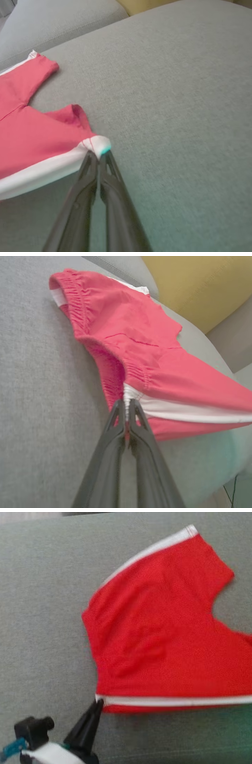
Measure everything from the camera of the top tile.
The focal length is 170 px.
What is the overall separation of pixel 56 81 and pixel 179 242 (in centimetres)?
27.4

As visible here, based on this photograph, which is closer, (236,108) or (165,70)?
(236,108)

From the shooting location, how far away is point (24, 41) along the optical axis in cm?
57.9

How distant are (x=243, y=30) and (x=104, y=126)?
0.26 m

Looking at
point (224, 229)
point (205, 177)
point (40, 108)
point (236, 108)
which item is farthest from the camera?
point (40, 108)

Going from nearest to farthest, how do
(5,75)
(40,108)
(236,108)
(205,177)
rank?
(205,177) < (236,108) < (40,108) < (5,75)

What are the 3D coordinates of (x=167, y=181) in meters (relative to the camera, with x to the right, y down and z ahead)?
(0.039, 0.053, 0.168)

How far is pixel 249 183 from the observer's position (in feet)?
0.52

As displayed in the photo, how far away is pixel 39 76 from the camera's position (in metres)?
0.29

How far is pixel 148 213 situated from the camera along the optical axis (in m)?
0.15

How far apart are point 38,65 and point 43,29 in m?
0.38

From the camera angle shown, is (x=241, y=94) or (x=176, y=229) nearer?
(x=176, y=229)

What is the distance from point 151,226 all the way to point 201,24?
332 millimetres

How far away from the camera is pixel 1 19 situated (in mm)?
2762

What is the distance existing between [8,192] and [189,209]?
16.0 cm

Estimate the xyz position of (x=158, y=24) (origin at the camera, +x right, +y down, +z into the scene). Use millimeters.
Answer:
(60, -193, 357)

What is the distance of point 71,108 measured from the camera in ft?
0.72

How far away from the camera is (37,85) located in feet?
0.91

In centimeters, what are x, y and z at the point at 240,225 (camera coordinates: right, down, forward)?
(9.0, 7.9, 14.3)

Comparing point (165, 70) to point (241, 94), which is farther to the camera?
point (165, 70)

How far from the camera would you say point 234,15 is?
34.1cm

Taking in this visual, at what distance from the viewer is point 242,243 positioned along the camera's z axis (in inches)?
5.38

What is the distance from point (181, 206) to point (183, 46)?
0.771 ft
